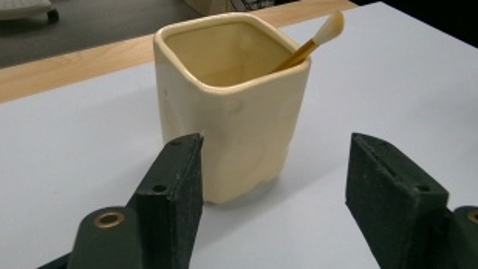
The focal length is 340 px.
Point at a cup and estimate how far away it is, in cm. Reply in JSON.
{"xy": [231, 101], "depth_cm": 17.9}
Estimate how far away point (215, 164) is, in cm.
21.3
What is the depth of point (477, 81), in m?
0.42
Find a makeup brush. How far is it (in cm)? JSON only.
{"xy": [299, 57], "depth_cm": 20.8}
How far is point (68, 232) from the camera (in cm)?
22.8
